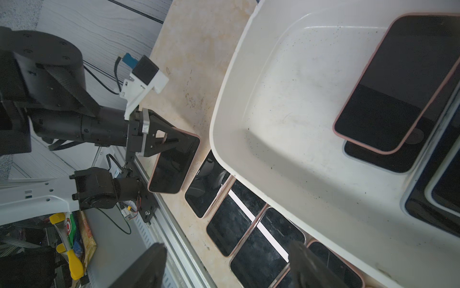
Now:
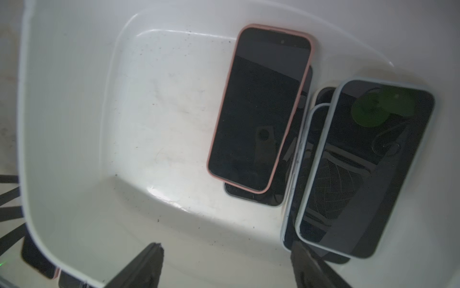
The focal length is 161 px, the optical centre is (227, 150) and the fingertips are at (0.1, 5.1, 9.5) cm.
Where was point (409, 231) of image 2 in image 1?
out of view
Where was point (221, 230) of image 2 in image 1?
[329, 187]
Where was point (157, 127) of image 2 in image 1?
[291, 97]
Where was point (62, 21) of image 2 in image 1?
[267, 18]
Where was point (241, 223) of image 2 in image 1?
[352, 186]
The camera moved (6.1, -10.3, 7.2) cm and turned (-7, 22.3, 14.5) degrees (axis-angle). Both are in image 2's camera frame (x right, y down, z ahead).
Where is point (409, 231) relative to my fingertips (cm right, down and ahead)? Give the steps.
Same point in image 1: out of view, so can't triangulate
Depth ≈ 13.7 cm
Right of the camera ≈ 15.5 cm
Down from the camera ≈ 6.4 cm
From the fingertips = (right, down, depth) − fingertips = (15.5, 6.4, 13.7) − (0.1, 5.1, 9.5) = (15.4, 1.3, 4.2) cm
Would closing now pinch that exact spot? no
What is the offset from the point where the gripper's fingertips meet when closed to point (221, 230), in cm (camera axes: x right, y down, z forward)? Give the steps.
Same point in image 1: (329, 187)
Lens distortion: small
Without the rotation = (329, 187) rotated by (7, -22.3, -14.5) degrees = (258, 148)
Shift in y = 148 − 230 = -82 px
Pixels from centre = 148 − 150 = -2 px
Depth = (focal length × move down − pixels from centre × move ahead) ÷ shift = (161 × (-10.3) − (-2) × 7.2) ÷ (-82) = (-1658.3 − (-14.4)) ÷ (-82) = -1643.9 ÷ (-82) = 20.0 cm
Right of the camera ≈ -0.7 cm
Down from the camera ≈ 9.2 cm
From the fingertips = (right, down, depth) − fingertips = (-0.7, 9.2, 20.0) − (0.1, 5.1, 9.5) = (-0.8, 4.1, 10.5) cm
Would closing now pinch that exact spot? no
